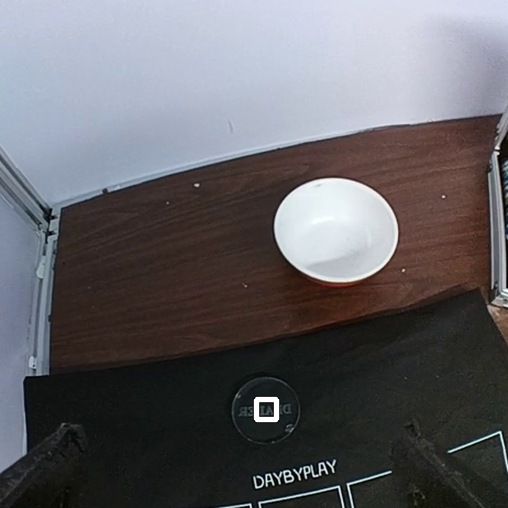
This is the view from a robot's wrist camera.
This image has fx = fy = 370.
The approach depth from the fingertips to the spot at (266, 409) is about 16.3 cm.
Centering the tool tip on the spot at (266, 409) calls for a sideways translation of 2.3 cm to the right.
